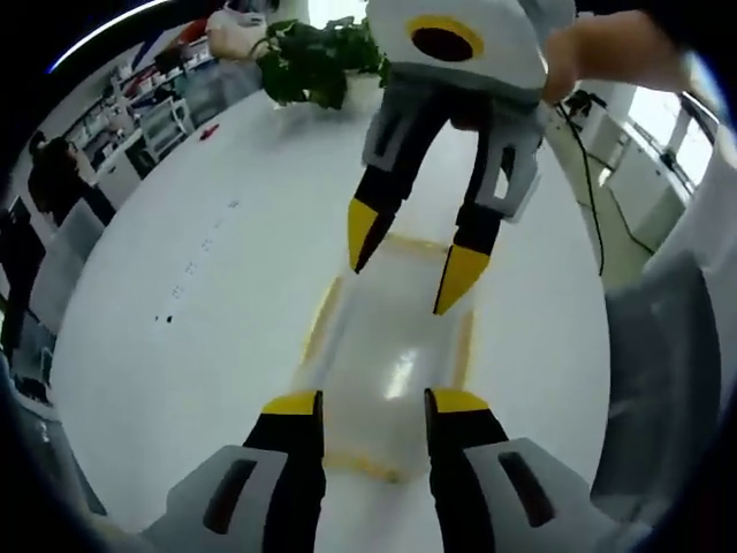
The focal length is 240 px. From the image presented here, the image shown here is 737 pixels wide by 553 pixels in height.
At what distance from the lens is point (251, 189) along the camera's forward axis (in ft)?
1.222

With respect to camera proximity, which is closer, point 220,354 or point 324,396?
point 324,396

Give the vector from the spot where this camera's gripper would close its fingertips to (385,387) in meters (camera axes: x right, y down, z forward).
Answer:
(0.013, 0.052, 0.089)

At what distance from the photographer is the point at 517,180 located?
0.319ft

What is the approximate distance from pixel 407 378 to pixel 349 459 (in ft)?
0.316

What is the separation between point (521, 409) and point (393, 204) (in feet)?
0.754

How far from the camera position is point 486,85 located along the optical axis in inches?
3.17

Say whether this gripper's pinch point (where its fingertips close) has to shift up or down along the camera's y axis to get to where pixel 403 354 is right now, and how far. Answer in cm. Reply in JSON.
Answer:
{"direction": "down", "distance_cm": 2.4}

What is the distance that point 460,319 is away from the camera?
244 millimetres

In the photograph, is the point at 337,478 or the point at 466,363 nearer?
the point at 337,478

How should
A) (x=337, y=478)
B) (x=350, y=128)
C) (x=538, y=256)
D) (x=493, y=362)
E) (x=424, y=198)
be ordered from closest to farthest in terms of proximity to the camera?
(x=337, y=478)
(x=493, y=362)
(x=538, y=256)
(x=424, y=198)
(x=350, y=128)

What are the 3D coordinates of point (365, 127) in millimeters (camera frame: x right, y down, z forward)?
(-19, -334, 469)

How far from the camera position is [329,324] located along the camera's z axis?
0.811ft

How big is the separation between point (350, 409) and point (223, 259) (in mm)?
257

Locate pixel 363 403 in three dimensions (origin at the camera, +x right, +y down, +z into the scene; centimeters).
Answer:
(-1.0, 11.6, 20.6)

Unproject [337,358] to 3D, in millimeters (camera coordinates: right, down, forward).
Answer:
(-35, 79, 229)

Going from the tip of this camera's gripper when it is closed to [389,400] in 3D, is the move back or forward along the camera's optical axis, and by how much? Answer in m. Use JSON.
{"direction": "forward", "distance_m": 0.082}

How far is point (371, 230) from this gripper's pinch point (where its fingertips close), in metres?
0.083

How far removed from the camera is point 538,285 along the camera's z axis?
0.260 m

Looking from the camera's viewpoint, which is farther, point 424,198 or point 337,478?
point 424,198

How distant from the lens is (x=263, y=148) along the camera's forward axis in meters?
0.452

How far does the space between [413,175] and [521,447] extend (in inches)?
5.72

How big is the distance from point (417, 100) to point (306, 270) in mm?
222

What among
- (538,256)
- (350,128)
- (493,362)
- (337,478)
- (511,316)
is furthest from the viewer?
(350,128)

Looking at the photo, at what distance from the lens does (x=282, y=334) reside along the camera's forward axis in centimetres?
24.2

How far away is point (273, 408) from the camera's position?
84 millimetres

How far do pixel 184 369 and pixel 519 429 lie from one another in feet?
1.256
